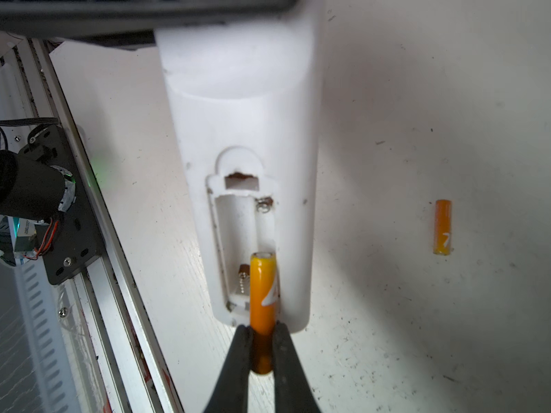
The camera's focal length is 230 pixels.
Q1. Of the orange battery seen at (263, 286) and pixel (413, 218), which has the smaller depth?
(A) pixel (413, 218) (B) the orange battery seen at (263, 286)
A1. (B)

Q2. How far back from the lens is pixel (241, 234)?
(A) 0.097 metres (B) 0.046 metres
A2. (A)

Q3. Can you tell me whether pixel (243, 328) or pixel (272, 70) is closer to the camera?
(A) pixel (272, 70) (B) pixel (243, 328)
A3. (A)

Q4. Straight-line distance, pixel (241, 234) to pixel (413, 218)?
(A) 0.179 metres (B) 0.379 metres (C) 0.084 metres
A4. (A)

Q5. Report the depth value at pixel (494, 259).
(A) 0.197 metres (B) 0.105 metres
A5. (A)

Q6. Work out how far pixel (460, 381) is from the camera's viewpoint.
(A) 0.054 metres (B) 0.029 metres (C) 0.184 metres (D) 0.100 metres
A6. (C)

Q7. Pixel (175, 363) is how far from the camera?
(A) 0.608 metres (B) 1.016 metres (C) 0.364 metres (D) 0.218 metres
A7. (D)

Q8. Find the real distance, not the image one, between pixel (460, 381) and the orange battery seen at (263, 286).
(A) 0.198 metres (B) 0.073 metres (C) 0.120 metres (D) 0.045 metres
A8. (A)

